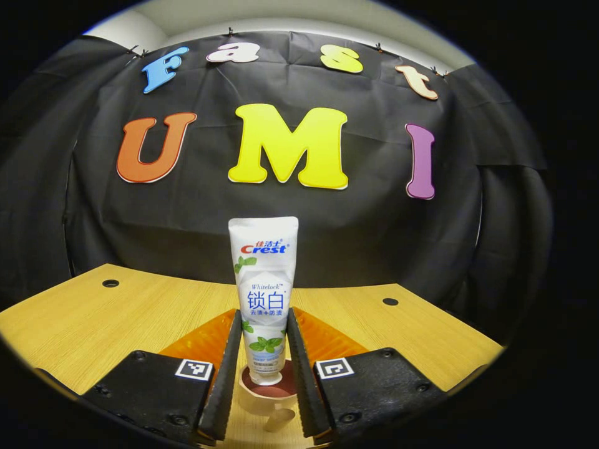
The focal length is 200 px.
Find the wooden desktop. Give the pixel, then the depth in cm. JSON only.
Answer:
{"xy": [118, 312], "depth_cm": 24.0}

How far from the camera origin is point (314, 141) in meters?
0.550

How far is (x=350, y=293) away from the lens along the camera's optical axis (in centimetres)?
55.7

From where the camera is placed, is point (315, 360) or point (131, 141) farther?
point (131, 141)

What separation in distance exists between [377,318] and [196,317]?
1.343ft

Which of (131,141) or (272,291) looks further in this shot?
(131,141)

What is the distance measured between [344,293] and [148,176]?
0.722 meters

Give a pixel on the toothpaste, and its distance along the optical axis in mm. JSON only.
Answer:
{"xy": [264, 292], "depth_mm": 100}

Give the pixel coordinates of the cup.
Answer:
[268,393]

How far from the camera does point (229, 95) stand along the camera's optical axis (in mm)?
488

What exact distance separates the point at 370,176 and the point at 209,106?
57.1cm

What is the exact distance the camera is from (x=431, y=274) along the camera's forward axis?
1.984 feet

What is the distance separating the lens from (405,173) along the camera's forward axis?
59.7 centimetres

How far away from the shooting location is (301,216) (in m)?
0.567

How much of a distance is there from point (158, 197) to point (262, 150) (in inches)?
13.74

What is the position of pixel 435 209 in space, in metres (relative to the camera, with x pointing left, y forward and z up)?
(-0.501, 0.600, 0.063)

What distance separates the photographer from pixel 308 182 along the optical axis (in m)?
0.561

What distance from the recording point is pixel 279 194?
1.804 ft

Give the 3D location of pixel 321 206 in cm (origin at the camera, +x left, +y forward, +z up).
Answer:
(-6.5, 57.6, 6.0)

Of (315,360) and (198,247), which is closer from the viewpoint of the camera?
(315,360)
